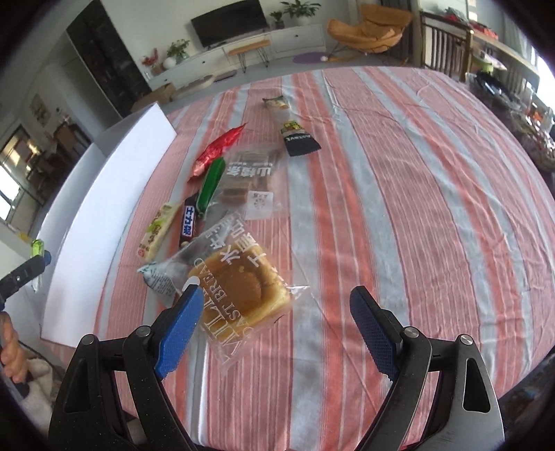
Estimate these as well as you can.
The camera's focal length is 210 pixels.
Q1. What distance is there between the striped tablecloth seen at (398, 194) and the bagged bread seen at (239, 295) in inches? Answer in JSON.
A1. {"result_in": 7.9}

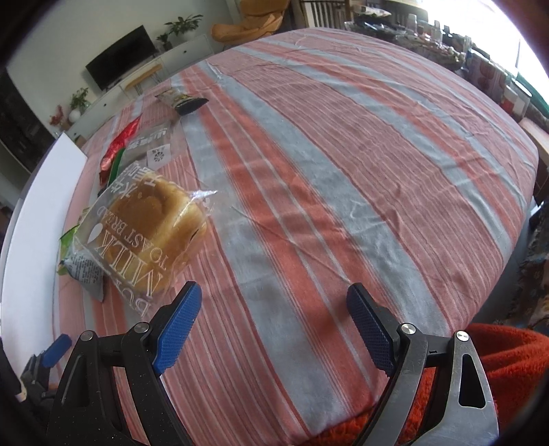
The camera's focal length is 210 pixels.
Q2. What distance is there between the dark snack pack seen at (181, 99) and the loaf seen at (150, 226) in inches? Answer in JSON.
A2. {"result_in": 9.8}

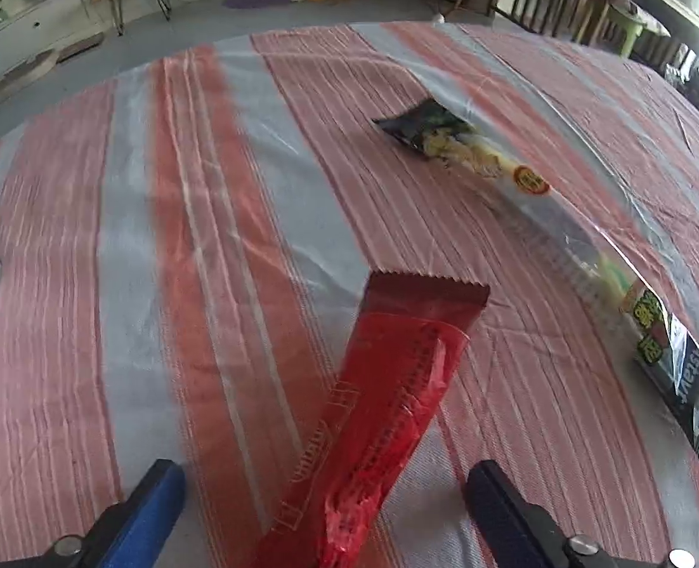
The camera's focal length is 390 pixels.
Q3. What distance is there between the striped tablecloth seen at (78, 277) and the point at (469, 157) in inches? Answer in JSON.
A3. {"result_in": 7.1}

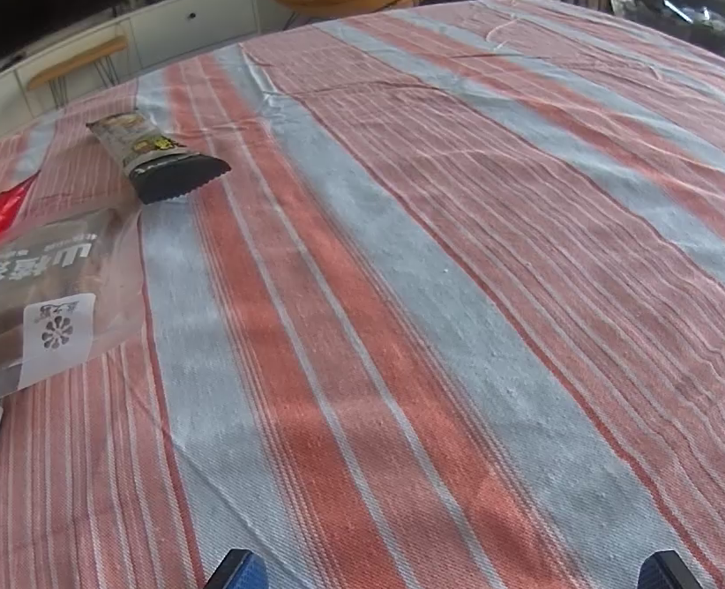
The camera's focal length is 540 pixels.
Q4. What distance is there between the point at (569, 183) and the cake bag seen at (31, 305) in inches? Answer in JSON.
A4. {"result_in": 8.7}

